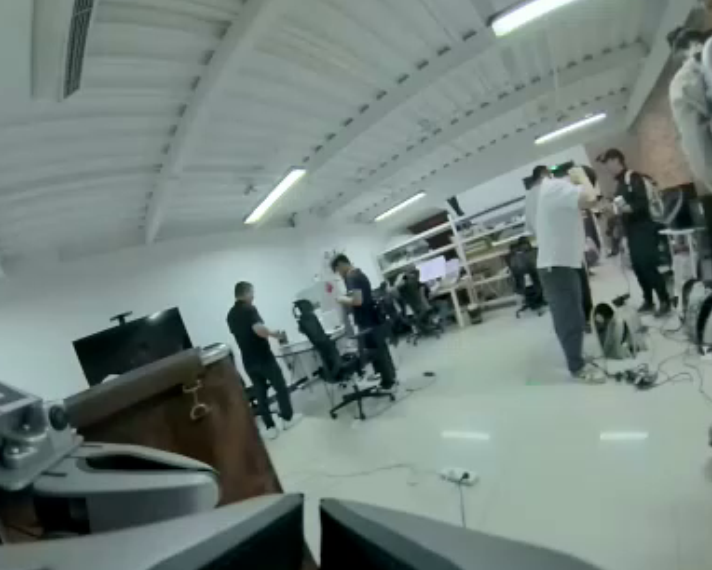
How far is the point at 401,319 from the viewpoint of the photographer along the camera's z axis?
5221 millimetres

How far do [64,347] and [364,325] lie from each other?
339.6 centimetres

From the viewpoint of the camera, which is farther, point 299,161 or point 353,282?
point 299,161

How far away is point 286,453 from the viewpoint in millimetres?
2111

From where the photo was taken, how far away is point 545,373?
214.3 cm

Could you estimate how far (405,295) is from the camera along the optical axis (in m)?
4.759

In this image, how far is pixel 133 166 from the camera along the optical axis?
84.31 inches

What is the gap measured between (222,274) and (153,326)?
4.712ft

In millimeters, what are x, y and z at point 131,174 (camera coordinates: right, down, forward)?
(-2046, -1172, 2203)

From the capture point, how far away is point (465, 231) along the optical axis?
16.705 ft

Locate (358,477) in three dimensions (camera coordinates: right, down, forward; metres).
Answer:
(0.047, 1.214, 1.526)

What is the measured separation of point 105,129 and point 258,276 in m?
2.959

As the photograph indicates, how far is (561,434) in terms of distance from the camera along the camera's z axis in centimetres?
133.0

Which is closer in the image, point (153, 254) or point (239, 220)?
point (153, 254)

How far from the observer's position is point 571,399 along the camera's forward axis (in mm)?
1629

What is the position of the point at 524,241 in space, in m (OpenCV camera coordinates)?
(2.538, -0.740, 4.130)

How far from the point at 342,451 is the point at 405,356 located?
239.6cm

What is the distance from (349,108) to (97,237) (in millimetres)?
3257

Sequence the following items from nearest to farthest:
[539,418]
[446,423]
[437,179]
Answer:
[539,418], [446,423], [437,179]

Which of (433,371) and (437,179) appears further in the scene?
(437,179)

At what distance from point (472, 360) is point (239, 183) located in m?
3.515

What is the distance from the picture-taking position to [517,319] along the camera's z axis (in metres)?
4.056

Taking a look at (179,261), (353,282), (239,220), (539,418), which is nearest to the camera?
(539,418)
